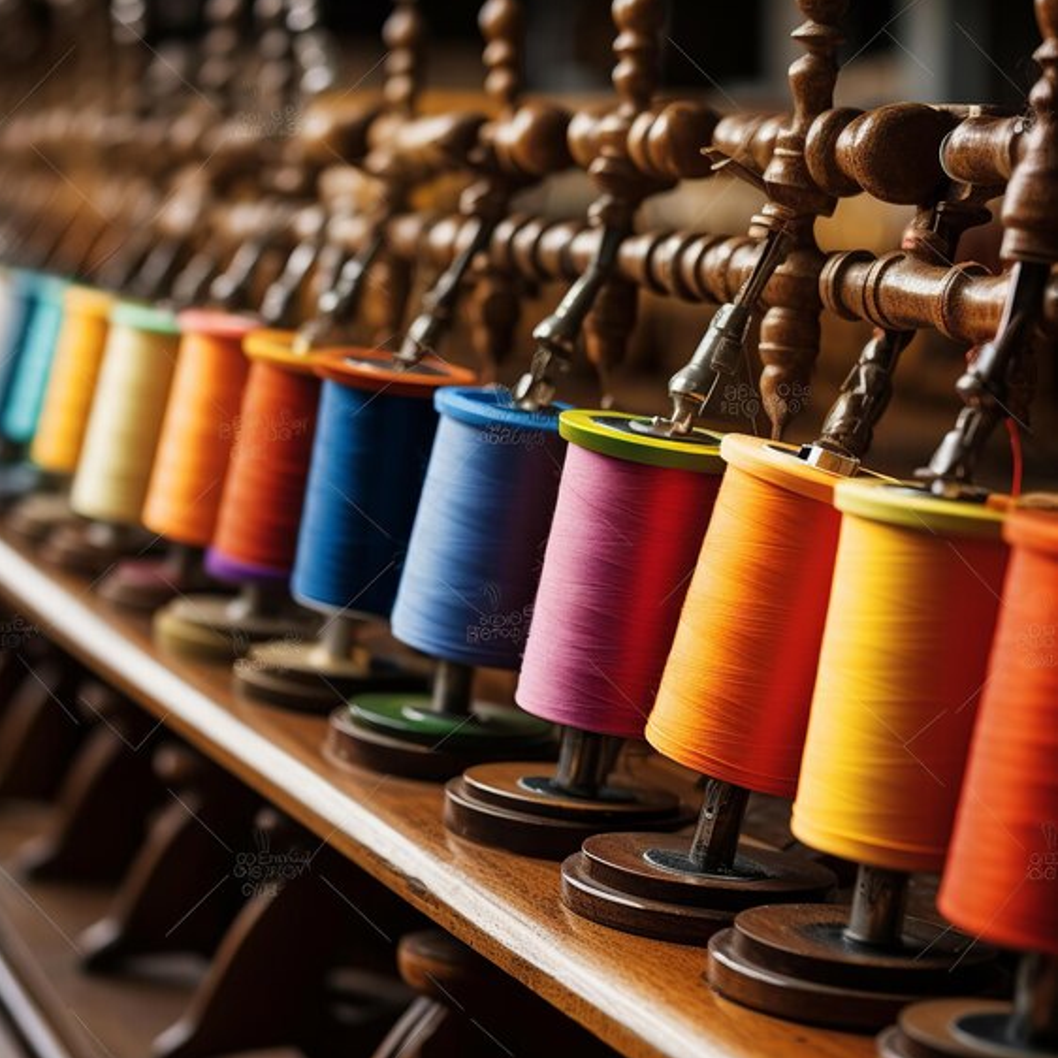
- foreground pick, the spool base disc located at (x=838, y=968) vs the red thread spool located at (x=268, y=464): spool base disc
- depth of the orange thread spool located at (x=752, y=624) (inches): 38.7
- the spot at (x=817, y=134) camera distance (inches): 41.6
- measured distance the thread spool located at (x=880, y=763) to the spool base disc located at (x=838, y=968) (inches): 2.8
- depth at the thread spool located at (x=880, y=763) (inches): 36.3
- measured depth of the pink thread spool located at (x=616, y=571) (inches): 41.6
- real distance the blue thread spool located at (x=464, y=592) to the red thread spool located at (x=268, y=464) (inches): 9.0
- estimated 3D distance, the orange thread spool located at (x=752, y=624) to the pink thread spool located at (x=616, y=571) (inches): 3.4
